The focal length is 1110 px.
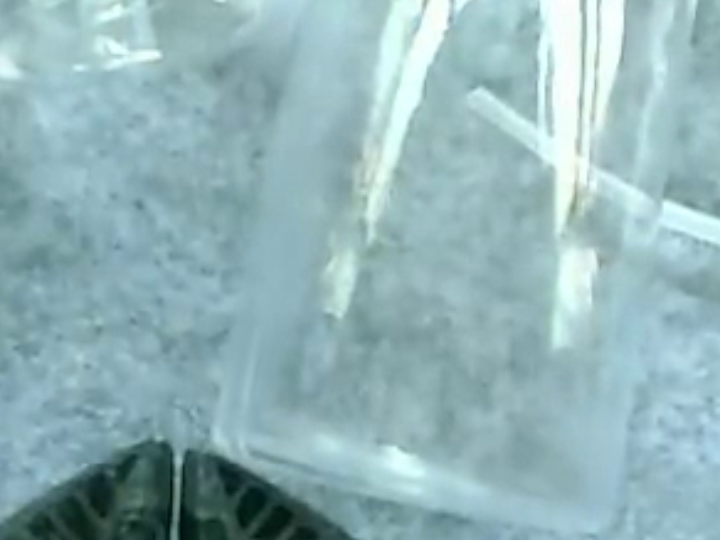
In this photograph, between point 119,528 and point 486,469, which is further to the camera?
point 486,469

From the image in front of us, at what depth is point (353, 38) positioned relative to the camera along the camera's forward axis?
14.4 cm

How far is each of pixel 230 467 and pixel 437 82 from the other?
5.7 centimetres

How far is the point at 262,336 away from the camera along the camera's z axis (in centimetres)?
13.8

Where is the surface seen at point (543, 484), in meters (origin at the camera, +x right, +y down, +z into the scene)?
(0.023, 0.026, 0.140)

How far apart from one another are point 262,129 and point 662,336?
5.7 centimetres

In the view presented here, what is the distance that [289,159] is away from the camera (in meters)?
0.141

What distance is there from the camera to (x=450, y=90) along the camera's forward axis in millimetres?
145

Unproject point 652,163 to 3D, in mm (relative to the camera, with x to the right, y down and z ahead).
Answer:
(37, -14, 147)

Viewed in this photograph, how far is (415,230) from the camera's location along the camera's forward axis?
142 mm

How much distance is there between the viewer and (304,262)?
14.0 cm

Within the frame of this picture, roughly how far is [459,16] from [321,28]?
18mm

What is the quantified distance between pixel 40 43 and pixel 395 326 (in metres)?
0.058

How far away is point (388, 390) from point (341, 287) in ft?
0.046

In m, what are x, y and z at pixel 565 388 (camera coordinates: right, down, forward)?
(0.026, 0.015, 0.142)

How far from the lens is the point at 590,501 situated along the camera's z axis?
14.1cm

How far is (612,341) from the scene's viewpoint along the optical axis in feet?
0.472

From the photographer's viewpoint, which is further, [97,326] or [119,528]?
[97,326]

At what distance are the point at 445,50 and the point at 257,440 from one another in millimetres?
56

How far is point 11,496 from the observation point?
0.131m

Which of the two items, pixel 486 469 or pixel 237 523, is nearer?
pixel 237 523
